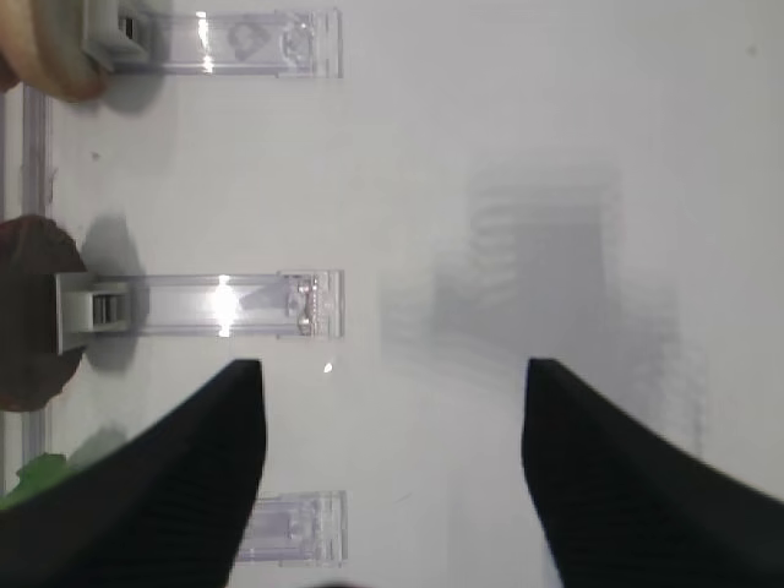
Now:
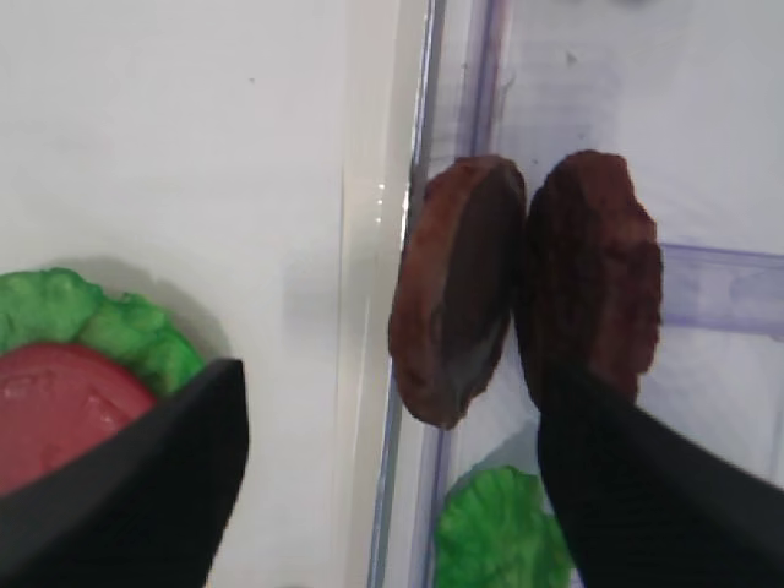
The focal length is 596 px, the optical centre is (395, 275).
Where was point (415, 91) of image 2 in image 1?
out of view
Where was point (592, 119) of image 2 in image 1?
[116, 193]
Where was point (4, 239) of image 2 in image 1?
out of view
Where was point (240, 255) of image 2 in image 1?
out of view
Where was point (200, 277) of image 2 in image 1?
out of view
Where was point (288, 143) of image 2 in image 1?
out of view
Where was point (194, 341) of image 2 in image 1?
out of view
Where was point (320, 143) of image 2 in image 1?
out of view
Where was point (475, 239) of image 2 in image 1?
out of view
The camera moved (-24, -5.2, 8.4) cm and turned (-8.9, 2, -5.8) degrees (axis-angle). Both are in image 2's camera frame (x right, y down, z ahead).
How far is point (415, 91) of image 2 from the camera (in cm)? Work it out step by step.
In image 1: out of view, so can't triangulate
Estimated depth ≈ 23.1 cm
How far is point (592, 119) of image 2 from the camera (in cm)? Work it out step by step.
In image 1: (116, 193)
Lens distortion: small
With the camera's turn undone = (116, 193) rotated by (8.9, -2, 5.8) degrees = (94, 63)
Disparity in x = 94 - 592 = -498 px
Pixels from centre = 94 - 395 = -301 px
Depth = (focal length × move right - pixels from centre × move ahead) / disparity = (596 × (-24) - (-301) × 8.4) / (-498) = (-14304 - (-2528.4)) / (-498) = -11775.6 / (-498) = 23.6 cm
